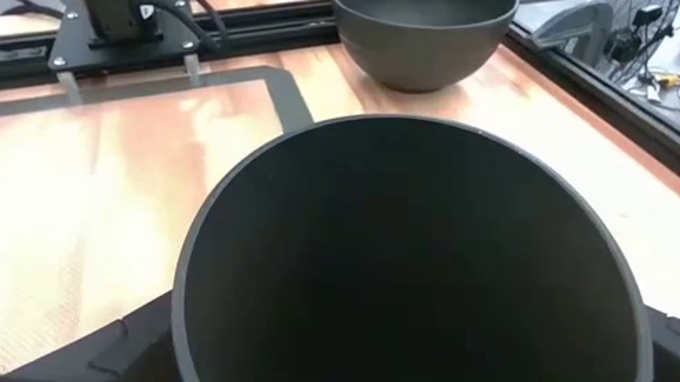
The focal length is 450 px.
Q1. What is the true 3D distance from the surface at x=566, y=335 to the dark cup at x=410, y=284?
A1. Approximately 0.049 m

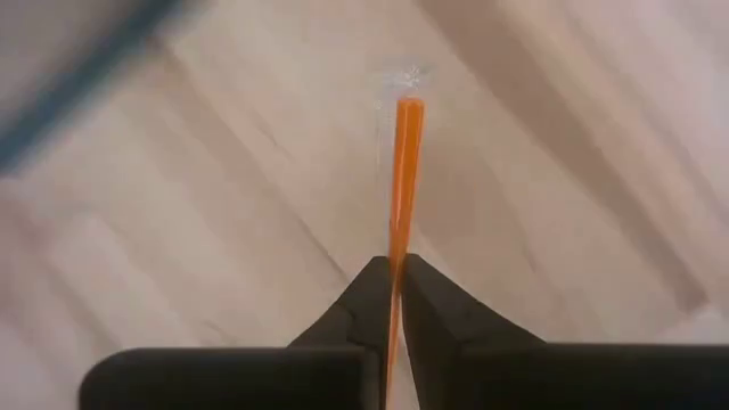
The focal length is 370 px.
Q2. What is the true 3D distance from the surface at x=132, y=141 to the surface at x=644, y=26?
A2. Approximately 0.249 m

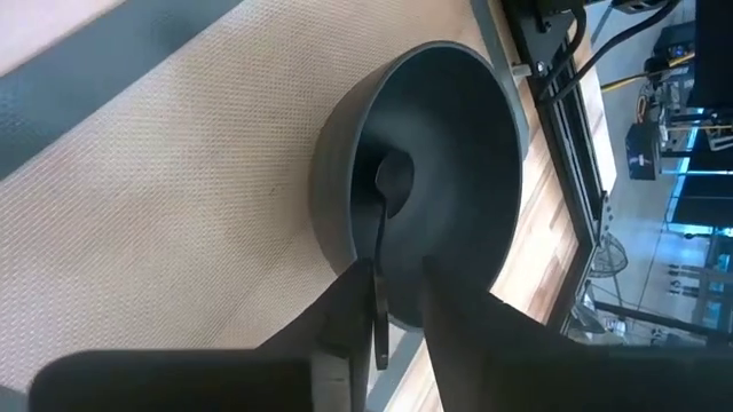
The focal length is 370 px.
Q3. What is the true 3D distance from the bowl at x=446, y=136 to the surface at x=601, y=232?
A3. Approximately 0.425 m

